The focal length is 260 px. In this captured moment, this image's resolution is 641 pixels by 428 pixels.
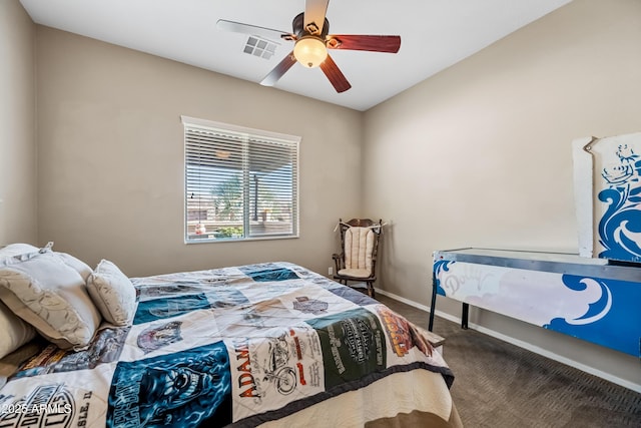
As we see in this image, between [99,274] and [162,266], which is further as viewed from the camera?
[162,266]

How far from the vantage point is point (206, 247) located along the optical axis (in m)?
3.11

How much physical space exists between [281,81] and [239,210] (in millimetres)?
1741

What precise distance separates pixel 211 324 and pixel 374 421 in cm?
90

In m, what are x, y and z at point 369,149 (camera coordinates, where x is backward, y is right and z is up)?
(-4.18, 0.78, 1.03)

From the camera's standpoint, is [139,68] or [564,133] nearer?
[564,133]

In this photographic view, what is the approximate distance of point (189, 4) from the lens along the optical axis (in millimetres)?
2129

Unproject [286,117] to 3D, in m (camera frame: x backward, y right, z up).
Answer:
(-3.61, -0.47, 1.34)

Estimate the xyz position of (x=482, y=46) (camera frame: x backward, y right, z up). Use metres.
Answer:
(-2.65, 1.65, 1.71)

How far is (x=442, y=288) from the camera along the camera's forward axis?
2549 mm

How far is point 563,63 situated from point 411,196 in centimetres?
186

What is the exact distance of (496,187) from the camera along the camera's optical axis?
2615 mm

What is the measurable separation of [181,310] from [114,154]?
2.06 meters

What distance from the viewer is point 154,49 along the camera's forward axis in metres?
2.71

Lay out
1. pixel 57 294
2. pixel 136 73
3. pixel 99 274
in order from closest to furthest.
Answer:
pixel 57 294
pixel 99 274
pixel 136 73

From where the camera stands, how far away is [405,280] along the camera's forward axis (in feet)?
11.7

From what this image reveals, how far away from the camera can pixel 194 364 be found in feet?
3.24

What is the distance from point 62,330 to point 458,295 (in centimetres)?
269

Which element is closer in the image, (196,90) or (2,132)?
(2,132)

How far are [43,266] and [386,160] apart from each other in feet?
12.0

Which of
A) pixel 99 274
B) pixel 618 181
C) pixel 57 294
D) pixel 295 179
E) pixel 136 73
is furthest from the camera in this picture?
pixel 295 179

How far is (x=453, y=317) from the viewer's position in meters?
2.98

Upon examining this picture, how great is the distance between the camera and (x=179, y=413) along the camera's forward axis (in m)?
0.88
